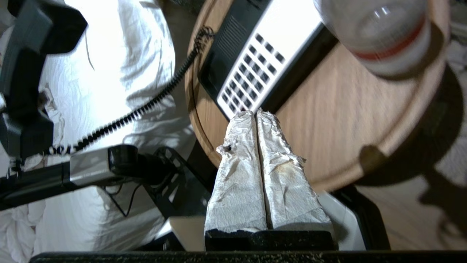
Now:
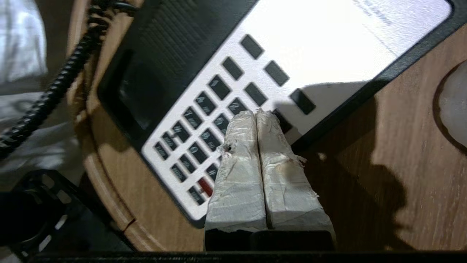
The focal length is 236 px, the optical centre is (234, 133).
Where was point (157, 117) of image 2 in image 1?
[222, 80]
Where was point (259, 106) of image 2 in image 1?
[263, 64]
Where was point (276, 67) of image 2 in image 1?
[268, 44]
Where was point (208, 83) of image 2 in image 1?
[243, 58]
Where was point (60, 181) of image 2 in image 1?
[175, 154]
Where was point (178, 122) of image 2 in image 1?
[231, 80]
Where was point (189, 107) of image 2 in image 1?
[235, 71]
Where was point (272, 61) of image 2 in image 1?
[266, 42]
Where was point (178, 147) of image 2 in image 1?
[231, 93]
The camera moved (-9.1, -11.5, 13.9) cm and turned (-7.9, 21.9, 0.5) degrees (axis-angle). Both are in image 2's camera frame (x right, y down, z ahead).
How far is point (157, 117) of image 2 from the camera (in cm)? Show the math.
Match in image 1: (222, 80)
Lens distortion: small
With the camera's turn undone = (222, 80) rotated by (7.9, -21.9, -0.5) degrees = (121, 37)
Parallax in y = 37 - 117 = -80 px
Pixels from centre = 37 - 133 = -96 px
Depth = (focal length * move down - pixels from centre * move ahead) / parallax = (236 * (-11.5) - (-96) * 13.9) / (-80) = (-2714 - (-1334.4)) / (-80) = -1379.6 / (-80) = 17.2 cm
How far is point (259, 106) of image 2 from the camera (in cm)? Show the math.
Match in image 1: (263, 64)
Lens distortion: small
With the camera's turn undone = (263, 64) rotated by (7.9, -21.9, -0.5) degrees = (169, 24)
Parallax in x = 169 - 259 = -90 px
Pixels from centre = 169 - 234 = -65 px
Depth = (focal length * move right - pixels from centre * move ahead) / parallax = (236 * (-9.1) - (-65) * 13.9) / (-90) = (-2147.6 - (-903.5)) / (-90) = -1244.1 / (-90) = 13.8 cm
